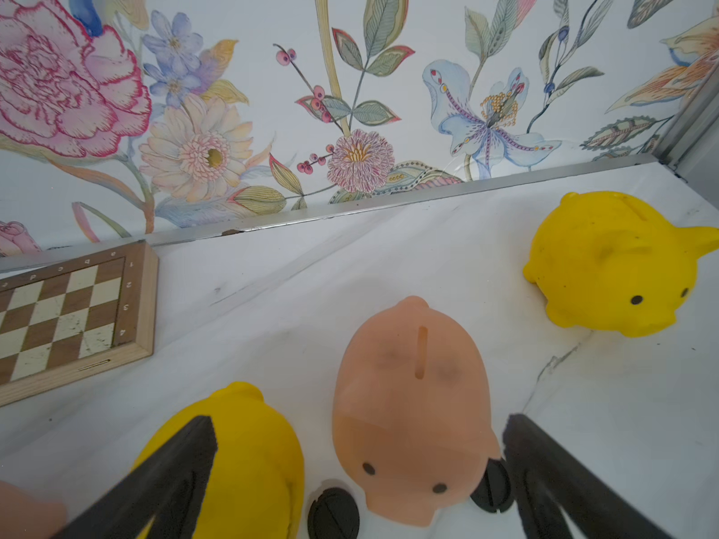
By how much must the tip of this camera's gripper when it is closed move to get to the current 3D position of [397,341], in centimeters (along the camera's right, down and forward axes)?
(2.2, -0.9, 8.3)

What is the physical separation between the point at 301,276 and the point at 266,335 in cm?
7.0

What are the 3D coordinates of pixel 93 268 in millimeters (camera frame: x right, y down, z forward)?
(-273, -1, 311)

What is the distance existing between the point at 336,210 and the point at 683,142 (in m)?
0.499

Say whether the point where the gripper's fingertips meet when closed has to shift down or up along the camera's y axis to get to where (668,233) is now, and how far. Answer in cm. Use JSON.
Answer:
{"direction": "up", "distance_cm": 7.2}

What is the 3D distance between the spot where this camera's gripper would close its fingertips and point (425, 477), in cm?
8.0

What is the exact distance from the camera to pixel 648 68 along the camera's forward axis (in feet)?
1.200

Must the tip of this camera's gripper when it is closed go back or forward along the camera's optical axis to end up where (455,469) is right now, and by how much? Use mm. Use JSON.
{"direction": "forward", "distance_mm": 53}

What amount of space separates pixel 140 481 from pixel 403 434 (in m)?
0.113

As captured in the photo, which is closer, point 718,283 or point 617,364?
point 617,364

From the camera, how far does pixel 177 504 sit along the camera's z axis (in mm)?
82

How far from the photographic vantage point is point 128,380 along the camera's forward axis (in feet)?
0.906

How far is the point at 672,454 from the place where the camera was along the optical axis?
225 mm

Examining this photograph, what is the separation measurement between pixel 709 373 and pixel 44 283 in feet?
2.029

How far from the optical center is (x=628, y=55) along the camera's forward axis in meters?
0.352

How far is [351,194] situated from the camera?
42.1 cm

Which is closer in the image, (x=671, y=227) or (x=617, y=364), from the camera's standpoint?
(x=671, y=227)

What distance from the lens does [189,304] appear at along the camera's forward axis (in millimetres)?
318

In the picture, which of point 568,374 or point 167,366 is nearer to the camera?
point 568,374

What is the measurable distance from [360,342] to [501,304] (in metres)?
0.177

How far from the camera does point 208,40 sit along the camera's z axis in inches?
10.90

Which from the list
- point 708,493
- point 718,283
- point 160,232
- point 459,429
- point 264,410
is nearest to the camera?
point 459,429

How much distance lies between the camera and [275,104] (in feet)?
1.075

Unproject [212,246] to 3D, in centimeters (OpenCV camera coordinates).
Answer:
(-17.4, -2.6, 36.0)

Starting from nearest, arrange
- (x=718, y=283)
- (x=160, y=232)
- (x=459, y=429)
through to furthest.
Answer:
(x=459, y=429), (x=718, y=283), (x=160, y=232)

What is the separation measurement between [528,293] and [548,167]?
0.246 meters

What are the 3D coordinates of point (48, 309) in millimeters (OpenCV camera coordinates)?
(-293, 35, 286)
